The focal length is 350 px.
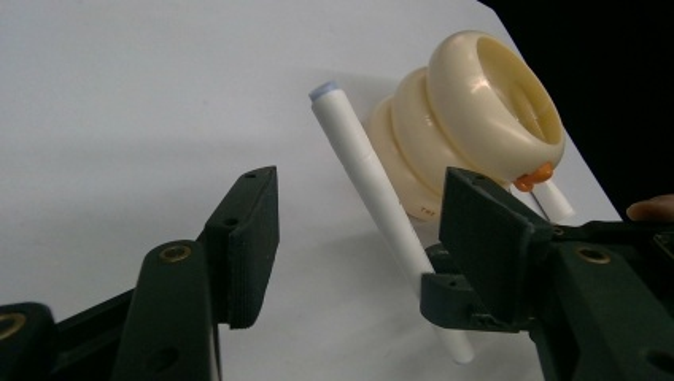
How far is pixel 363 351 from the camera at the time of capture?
0.604 feet

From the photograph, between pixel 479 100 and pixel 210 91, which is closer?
pixel 479 100

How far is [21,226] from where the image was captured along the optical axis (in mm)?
128

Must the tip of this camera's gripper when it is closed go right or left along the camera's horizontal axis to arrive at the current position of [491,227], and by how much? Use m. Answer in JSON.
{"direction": "right", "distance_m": 0.028}

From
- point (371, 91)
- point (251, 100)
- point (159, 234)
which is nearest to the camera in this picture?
point (159, 234)

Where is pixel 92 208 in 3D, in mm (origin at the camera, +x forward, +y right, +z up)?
(143, -102, -8)

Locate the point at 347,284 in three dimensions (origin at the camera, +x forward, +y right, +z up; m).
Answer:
(0.196, 0.007, -0.054)

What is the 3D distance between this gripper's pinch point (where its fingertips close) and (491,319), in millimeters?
74

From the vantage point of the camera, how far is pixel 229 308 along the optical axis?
7.6cm

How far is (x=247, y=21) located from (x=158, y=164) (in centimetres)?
13.6

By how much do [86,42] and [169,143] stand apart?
66mm

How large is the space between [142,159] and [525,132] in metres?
0.194

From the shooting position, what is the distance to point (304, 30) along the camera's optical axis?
0.907ft

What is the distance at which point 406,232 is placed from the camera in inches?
5.29

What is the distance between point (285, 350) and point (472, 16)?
21.51 inches

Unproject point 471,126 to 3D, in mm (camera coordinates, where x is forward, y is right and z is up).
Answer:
(181, 72, 34)

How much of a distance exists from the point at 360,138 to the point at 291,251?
0.096 m

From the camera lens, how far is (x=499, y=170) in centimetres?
19.0

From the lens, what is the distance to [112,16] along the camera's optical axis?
18.7cm

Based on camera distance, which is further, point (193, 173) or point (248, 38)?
point (248, 38)

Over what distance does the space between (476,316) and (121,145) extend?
174mm

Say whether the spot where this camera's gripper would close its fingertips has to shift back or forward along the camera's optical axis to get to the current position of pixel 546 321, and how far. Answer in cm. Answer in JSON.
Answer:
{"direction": "back", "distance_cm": 3.9}

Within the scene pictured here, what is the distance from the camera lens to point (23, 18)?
0.525ft

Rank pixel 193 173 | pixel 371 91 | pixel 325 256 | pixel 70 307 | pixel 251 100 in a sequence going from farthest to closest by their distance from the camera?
pixel 371 91 > pixel 251 100 > pixel 325 256 > pixel 193 173 > pixel 70 307

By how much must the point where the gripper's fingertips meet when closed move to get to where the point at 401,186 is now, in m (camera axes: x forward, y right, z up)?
(0.113, 0.032, 0.009)

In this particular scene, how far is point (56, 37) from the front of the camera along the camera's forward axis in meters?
0.165
